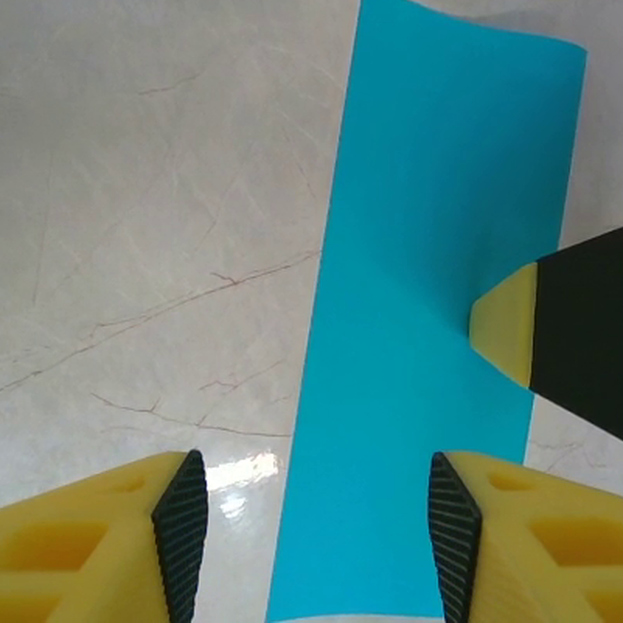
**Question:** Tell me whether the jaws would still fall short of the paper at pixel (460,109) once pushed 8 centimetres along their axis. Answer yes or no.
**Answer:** Yes.

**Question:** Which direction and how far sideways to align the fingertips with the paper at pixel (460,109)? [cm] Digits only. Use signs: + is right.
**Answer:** +5.0

